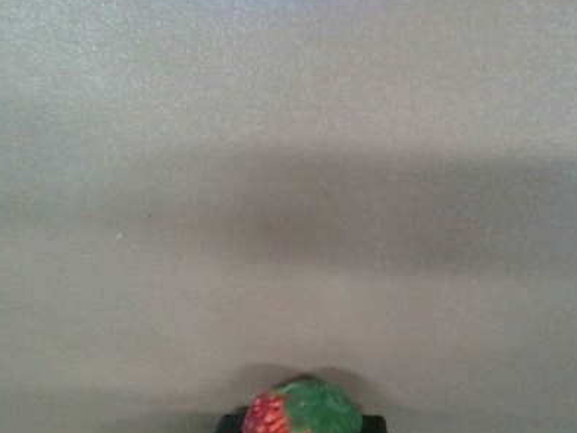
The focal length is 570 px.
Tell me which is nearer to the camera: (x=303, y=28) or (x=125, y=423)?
(x=303, y=28)

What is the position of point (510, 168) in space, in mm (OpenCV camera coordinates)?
(58, -13, 146)

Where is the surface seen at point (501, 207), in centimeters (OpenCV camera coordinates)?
(5.7, -0.2, 14.8)

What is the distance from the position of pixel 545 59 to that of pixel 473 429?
0.105 meters

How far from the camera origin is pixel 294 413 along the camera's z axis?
5.58 inches

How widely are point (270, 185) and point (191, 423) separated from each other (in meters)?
0.072

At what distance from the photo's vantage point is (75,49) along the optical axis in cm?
14.5

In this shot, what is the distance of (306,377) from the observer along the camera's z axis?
6.22 inches

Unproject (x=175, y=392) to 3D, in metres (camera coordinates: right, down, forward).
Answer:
(-0.031, 0.049, 0.160)

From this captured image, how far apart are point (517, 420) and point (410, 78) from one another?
0.337 feet

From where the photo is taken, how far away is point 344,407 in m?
0.146

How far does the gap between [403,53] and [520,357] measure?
90 millimetres

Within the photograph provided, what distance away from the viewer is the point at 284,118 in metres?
0.146

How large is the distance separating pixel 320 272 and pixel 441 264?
0.033 m

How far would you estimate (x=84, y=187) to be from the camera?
5.93 inches

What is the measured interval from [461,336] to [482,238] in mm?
29

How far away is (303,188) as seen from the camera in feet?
0.488

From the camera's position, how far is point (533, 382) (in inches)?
6.16

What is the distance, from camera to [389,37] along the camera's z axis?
0.463ft
